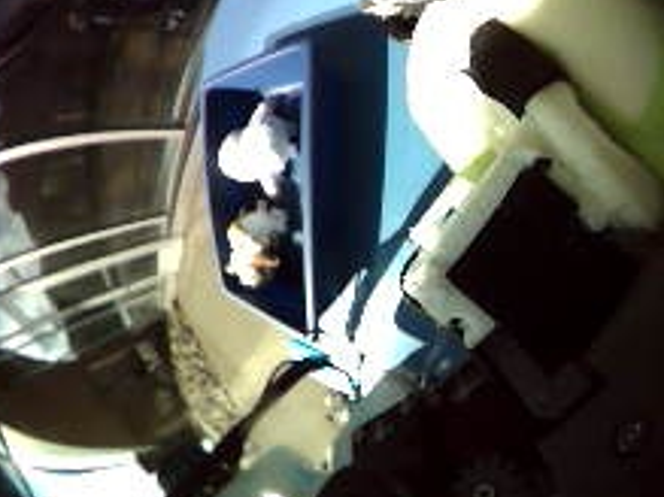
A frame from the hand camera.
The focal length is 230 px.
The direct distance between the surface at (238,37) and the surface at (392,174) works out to 46cm.
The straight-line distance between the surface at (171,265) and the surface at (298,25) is 349cm.
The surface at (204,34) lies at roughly 105cm from the camera.
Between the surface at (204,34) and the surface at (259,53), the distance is 151cm.
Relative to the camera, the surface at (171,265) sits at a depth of 289cm.
